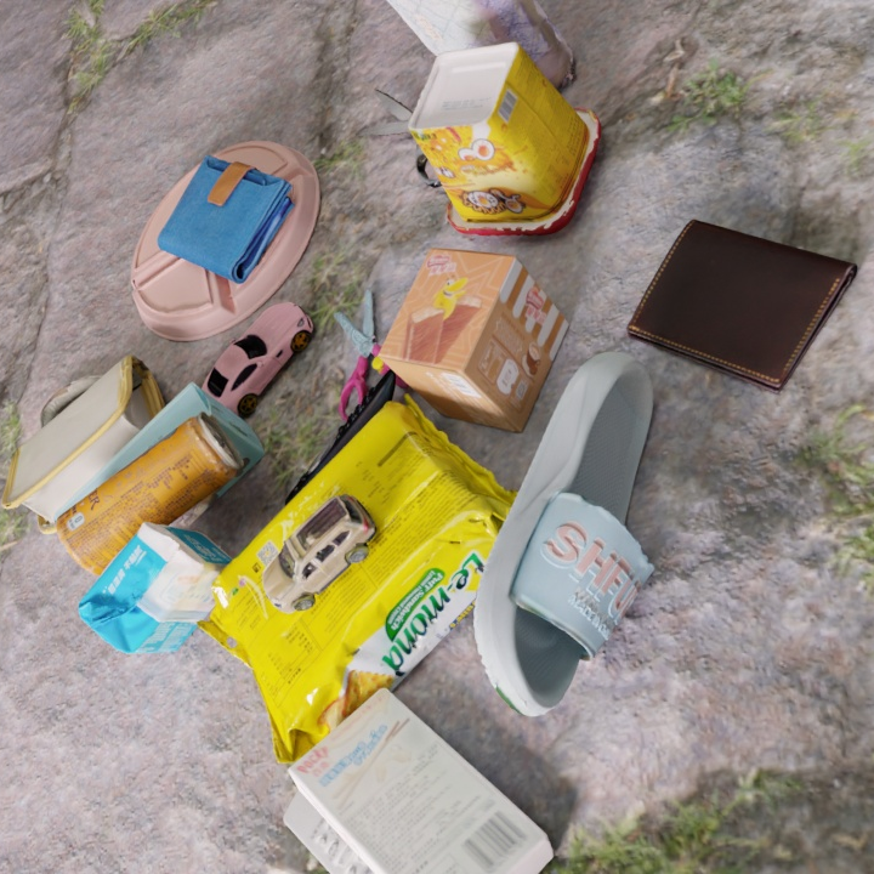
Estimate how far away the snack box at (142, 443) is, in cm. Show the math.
Opposite edges: (58, 519), (199, 386)
Physical size across the view ≈ 16.3 cm
Size in the image = √((199 - 58)² + (519 - 386)²) = 194 px
Focal length ≈ 1110 px
Depth = focal length × physical size / size in the image = 1110 × 16.3 / 194 = 93.3 cm
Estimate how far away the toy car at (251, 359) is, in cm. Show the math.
Opposite edges: (299, 306), (221, 403)
Physical size across the view ≈ 10.9 cm
Size in the image = √((299 - 221)² + (403 - 306)²) = 124 px
Depth = focal length × physical size / size in the image = 1110 × 10.9 / 124 = 97.6 cm
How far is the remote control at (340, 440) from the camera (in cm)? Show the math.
Opposite edges: (398, 379), (287, 496)
Physical size across the view ≈ 12.4 cm
Size in the image = √((398 - 287)² + (496 - 379)²) = 161 px
Depth = focal length × physical size / size in the image = 1110 × 12.4 / 161 = 85.5 cm
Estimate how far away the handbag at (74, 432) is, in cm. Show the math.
Opposite edges: (140, 359), (6, 509)
Physical size across the view ≈ 19.0 cm
Size in the image = √((140 - 6)² + (509 - 359)²) = 201 px
Depth = focal length × physical size / size in the image = 1110 × 19.0 / 201 = 104.9 cm
